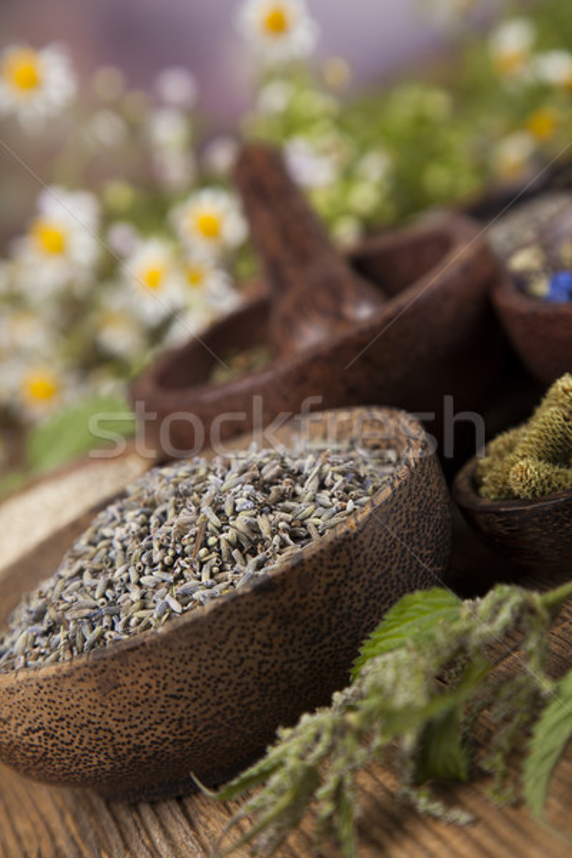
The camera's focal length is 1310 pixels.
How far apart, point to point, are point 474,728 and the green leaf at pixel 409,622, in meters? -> About 0.028 meters.
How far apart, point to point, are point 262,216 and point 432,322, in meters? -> About 0.091 meters.
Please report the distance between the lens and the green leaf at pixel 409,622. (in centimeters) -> The green leaf at pixel 409,622 sits about 29.8 centimeters away.
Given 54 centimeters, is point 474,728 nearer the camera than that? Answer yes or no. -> Yes
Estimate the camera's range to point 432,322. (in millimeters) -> The camera is 375 millimeters from point 432,322.
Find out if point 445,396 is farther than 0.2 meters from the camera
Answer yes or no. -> Yes
